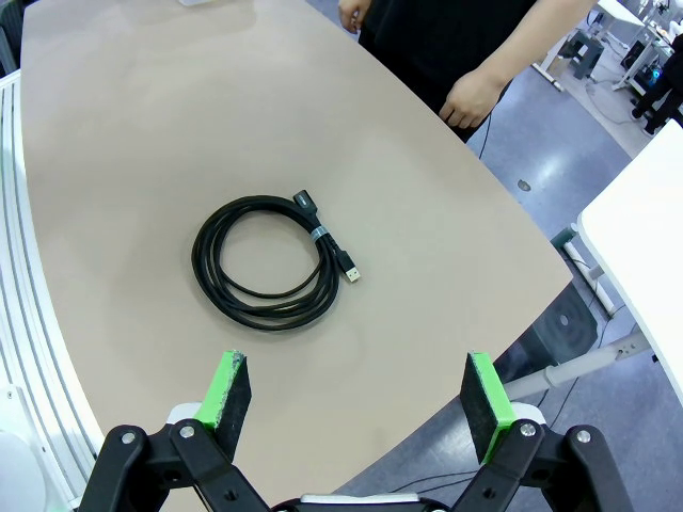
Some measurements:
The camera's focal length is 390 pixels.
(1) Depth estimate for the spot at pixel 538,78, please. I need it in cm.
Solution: about 255.3 cm
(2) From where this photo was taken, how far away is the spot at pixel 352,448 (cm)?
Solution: about 33.9 cm
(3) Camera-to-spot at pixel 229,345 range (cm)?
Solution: about 35.9 cm
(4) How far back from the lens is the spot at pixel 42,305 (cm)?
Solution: about 32.4 cm
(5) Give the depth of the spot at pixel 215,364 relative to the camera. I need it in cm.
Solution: about 34.7 cm
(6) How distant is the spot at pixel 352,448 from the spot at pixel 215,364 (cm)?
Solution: about 15.4 cm
